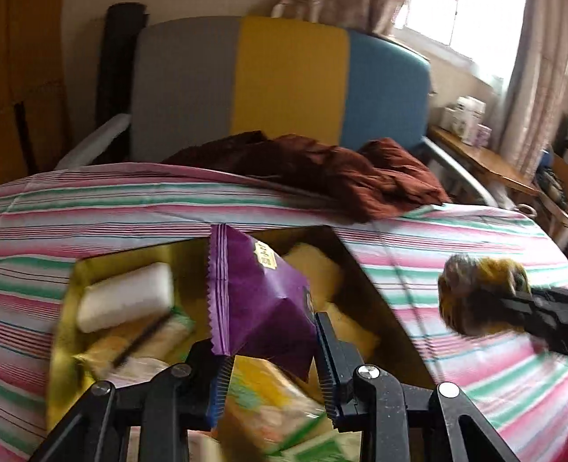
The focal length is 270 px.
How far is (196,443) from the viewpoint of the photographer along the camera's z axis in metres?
0.115

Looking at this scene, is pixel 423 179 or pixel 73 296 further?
pixel 423 179

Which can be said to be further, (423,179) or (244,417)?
(423,179)

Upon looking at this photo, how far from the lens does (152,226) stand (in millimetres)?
341

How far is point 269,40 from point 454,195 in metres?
1.358

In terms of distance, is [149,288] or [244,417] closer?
[244,417]

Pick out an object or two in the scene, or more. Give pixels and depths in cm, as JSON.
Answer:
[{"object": "purple snack packet", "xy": [259, 299], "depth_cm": 8.6}, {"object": "open gold box", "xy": [71, 294], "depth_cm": 19.2}]

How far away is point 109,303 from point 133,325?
0.032 m

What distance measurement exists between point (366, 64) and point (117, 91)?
933mm

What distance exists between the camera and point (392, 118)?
92.6 centimetres

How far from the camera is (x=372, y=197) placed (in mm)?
414

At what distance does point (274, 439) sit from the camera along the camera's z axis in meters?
0.146

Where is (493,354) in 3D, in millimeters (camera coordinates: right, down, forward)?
(270, 150, 244)

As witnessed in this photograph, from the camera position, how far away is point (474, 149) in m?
1.071

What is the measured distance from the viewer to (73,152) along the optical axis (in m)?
0.550

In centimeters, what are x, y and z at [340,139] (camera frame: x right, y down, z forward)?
(20.8, -33.2, 94.2)

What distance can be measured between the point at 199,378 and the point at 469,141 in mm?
1486

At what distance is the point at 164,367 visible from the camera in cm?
17.8
